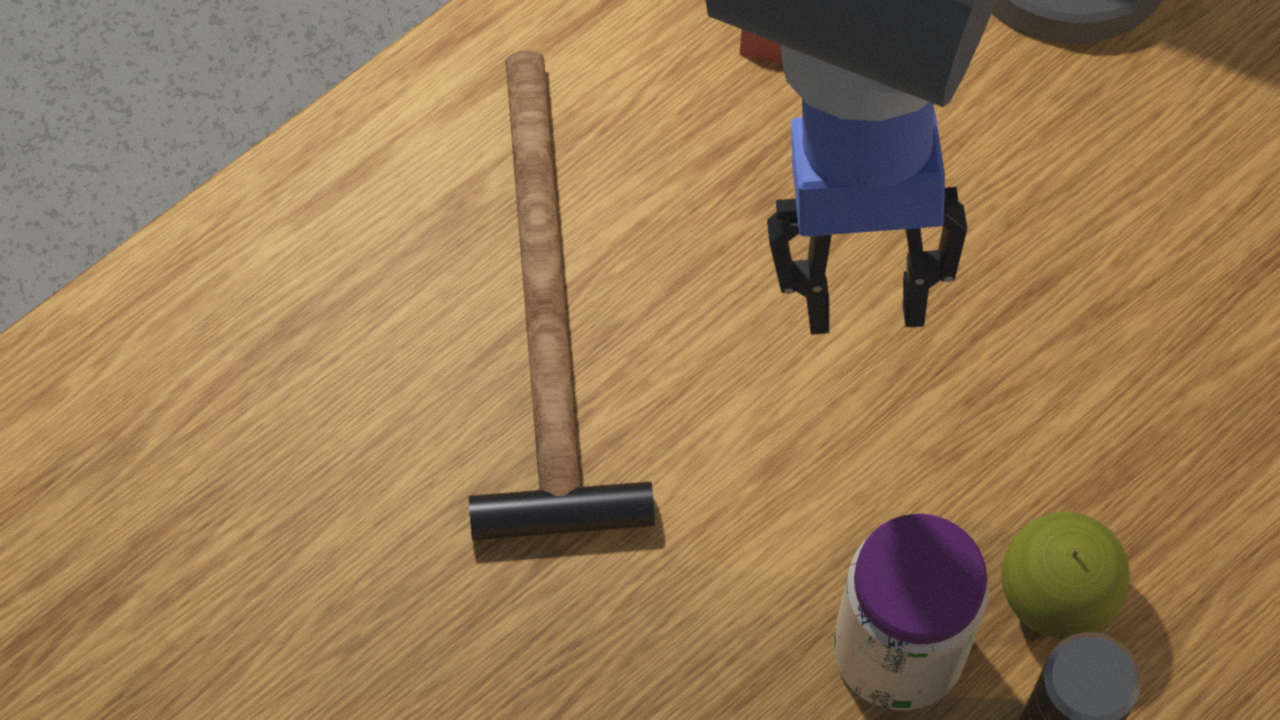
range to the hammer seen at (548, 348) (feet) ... 5.8
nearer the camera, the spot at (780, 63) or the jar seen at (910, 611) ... jar seen at (910, 611)
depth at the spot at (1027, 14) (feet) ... 6.1
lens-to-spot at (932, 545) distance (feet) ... 5.2
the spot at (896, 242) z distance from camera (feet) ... 6.0
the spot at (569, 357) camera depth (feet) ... 5.8
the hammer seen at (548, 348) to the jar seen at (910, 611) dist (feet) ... 1.0
